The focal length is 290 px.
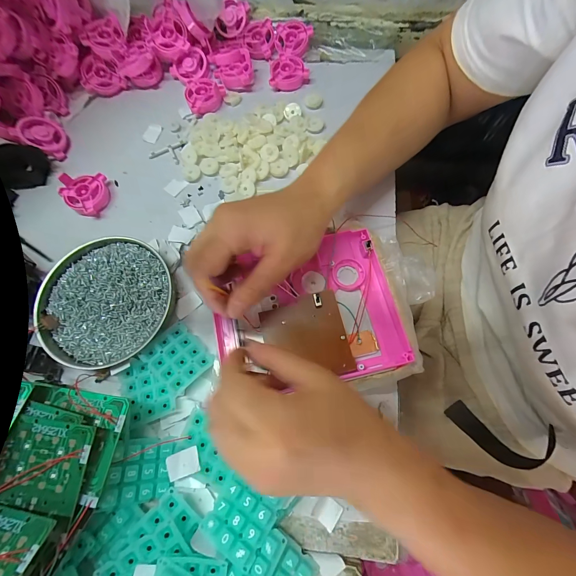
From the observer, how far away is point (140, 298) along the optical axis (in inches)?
12.10

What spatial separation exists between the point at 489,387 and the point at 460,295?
0.340ft

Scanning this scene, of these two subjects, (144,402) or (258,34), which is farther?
(258,34)

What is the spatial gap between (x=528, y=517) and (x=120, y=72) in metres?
0.639

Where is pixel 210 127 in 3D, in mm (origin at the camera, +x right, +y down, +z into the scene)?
(-103, -212, 378)

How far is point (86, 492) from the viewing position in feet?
0.690

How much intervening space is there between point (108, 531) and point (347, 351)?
0.808 ft

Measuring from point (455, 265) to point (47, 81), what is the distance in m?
0.585

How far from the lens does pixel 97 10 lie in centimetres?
40.5

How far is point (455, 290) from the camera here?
13.37 inches

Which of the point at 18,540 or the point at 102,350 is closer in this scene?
the point at 18,540

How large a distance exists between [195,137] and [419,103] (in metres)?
0.266

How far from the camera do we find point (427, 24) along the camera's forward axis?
0.415 metres

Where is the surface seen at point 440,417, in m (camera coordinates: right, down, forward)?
(0.180, 0.152, 0.336)

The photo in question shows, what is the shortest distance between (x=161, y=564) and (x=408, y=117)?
1.375 ft

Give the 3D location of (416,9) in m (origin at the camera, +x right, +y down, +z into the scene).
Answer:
(0.181, -0.391, 0.401)

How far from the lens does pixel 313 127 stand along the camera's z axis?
0.371 m

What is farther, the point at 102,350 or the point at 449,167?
the point at 449,167

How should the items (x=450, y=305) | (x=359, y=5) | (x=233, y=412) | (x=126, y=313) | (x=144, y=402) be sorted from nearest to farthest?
(x=233, y=412), (x=144, y=402), (x=126, y=313), (x=450, y=305), (x=359, y=5)

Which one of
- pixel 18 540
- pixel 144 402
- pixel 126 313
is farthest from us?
pixel 126 313

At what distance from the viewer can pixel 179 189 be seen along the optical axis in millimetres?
355

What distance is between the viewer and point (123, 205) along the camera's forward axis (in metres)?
0.350

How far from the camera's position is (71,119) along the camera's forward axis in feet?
1.299
